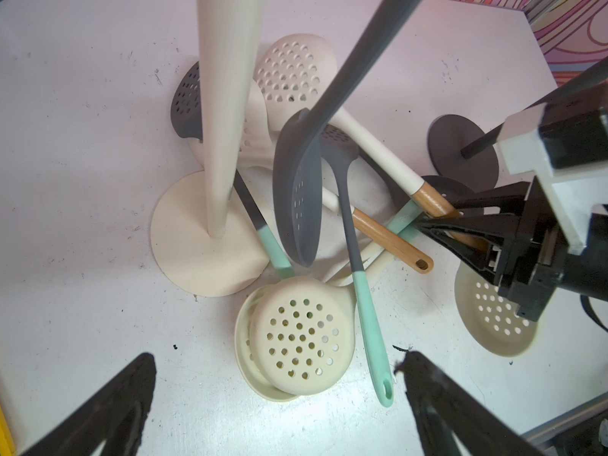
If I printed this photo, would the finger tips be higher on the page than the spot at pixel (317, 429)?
Yes.
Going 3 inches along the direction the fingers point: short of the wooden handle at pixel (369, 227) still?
yes
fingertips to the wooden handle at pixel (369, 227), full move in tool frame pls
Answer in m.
Move 0.103 metres to the right, 0.045 metres down and 0.193 metres forward.
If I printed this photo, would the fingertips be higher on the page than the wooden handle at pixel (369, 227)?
No.
